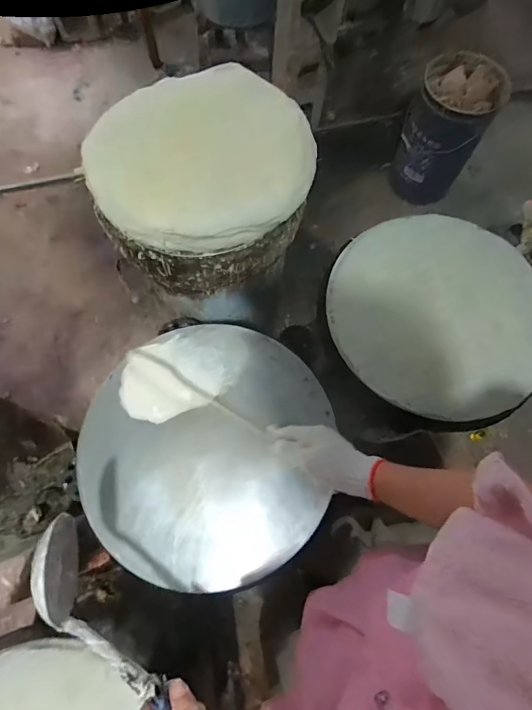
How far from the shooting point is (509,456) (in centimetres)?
145.8

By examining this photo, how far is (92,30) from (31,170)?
32.64 inches

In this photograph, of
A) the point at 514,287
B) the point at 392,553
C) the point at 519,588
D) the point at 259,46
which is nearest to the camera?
the point at 519,588

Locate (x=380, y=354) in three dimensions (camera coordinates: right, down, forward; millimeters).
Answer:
(190, -2, 650)

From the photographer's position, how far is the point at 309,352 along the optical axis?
42.11 inches

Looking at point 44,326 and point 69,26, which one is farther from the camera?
point 69,26

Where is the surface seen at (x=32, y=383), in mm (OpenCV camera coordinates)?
(-842, 104, 1416)

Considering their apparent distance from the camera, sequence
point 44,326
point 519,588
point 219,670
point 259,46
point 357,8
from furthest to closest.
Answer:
point 259,46 → point 357,8 → point 44,326 → point 219,670 → point 519,588

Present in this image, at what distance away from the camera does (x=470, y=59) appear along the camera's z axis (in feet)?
4.305

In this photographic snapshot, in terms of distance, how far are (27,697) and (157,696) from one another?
268 millimetres

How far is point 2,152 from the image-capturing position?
5.586ft

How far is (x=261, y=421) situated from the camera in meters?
0.596

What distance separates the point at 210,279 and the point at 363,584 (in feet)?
1.742

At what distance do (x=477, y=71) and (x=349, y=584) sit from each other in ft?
5.285

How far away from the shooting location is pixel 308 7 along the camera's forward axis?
1343 millimetres

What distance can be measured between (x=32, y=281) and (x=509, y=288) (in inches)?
62.94

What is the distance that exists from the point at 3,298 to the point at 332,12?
156.0 centimetres

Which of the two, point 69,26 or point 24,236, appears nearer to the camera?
point 24,236

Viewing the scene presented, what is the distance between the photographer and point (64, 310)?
150.0 cm

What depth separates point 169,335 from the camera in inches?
26.28

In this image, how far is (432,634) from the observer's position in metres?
0.229

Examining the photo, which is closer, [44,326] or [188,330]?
[188,330]

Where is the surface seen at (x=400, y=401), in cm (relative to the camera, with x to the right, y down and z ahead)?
(21.3, 7.3, 62.1)
